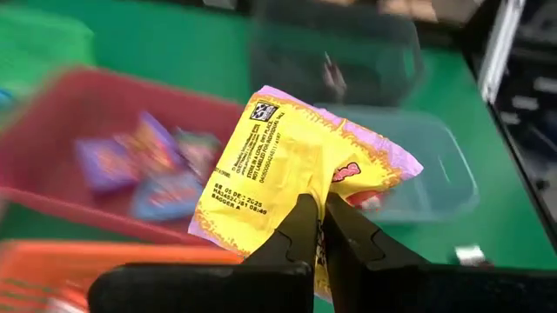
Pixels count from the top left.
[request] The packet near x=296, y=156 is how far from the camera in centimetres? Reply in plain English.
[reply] Roughly 11.1 cm.
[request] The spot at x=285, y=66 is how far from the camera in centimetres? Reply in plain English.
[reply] Roughly 39.3 cm.
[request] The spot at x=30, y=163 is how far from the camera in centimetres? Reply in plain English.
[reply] Roughly 24.0 cm.
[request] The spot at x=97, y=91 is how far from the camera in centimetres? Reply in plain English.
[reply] Roughly 27.3 cm.
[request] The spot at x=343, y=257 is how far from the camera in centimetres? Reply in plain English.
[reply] Roughly 7.0 cm.
